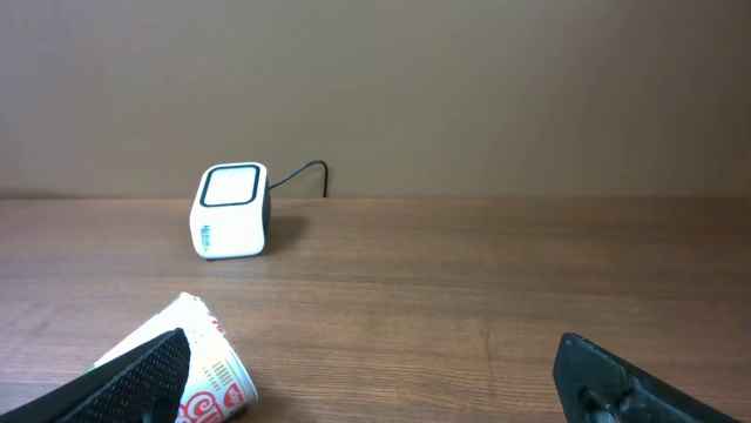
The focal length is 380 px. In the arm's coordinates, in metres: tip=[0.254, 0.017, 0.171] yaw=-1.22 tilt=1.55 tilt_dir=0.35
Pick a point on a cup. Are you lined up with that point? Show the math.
Cup: pixel (220, 389)
Where the gripper would land, going straight down: below the picture
Offset right in the picture ≈ -0.102 m
Offset up in the picture ≈ 0.096 m
Picture right, in the arm's axes = (cos(yaw), sin(yaw)) = (cos(-1.22), sin(-1.22)) = (0.344, -0.939)
Picture up, in the arm's axes = (-sin(yaw), cos(yaw)) = (0.939, 0.344)
Move = offset right × picture right + offset up × picture up = -0.102 × (0.344, -0.939) + 0.096 × (0.939, 0.344) = (0.055, 0.129) m
Goal = tip + move = (0.254, 0.017) + (0.055, 0.129) = (0.309, 0.146) m
Length of the move = √(0.055² + 0.129²) = 0.140 m
Lined up (within 0.02 m)? 0.140 ≥ 0.02, so no
